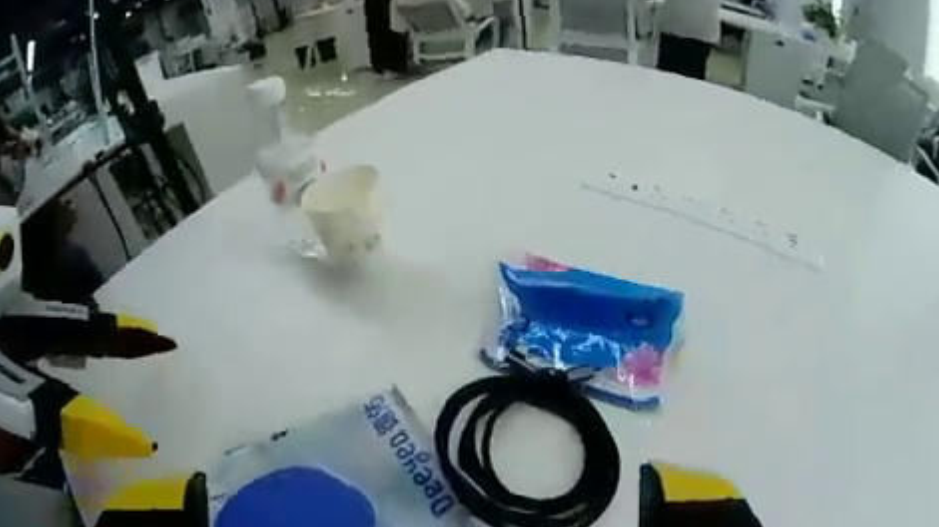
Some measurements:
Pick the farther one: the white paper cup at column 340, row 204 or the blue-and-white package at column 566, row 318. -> the white paper cup
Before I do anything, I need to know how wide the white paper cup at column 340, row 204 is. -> 5.7 centimeters
